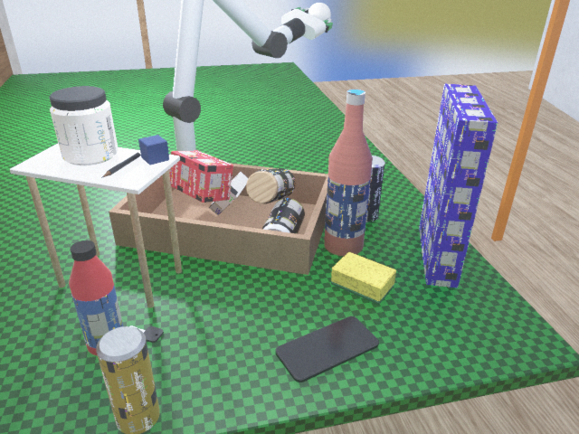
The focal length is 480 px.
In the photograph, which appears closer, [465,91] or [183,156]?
[465,91]

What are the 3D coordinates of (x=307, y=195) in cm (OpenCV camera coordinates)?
(3.9, -4.7, 106.7)

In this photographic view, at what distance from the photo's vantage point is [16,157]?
1.280 m

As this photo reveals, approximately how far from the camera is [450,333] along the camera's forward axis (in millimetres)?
742

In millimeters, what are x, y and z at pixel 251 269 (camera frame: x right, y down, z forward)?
(-69, 95, 873)

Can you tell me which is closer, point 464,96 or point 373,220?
point 464,96

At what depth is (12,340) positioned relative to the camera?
0.720m

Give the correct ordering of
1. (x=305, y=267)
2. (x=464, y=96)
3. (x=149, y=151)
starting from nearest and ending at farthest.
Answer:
1. (x=149, y=151)
2. (x=464, y=96)
3. (x=305, y=267)

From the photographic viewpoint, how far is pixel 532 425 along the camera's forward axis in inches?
66.35

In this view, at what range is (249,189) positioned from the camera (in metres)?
0.880

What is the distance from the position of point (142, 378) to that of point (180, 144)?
0.739 meters

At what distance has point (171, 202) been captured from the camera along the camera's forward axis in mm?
790

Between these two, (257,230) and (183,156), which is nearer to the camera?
(257,230)

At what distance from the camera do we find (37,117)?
5.086 ft

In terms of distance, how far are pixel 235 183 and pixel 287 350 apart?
1.397 ft

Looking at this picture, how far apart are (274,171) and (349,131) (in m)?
0.170

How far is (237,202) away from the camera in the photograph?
1.077 m

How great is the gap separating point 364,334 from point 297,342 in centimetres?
10.2

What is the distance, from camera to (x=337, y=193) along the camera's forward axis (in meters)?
0.852

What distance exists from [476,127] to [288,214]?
1.215ft

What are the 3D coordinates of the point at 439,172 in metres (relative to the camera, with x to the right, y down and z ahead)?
(0.252, -0.075, 0.814)

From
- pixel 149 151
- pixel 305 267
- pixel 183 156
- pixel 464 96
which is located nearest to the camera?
pixel 149 151

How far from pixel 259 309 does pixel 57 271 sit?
344 mm
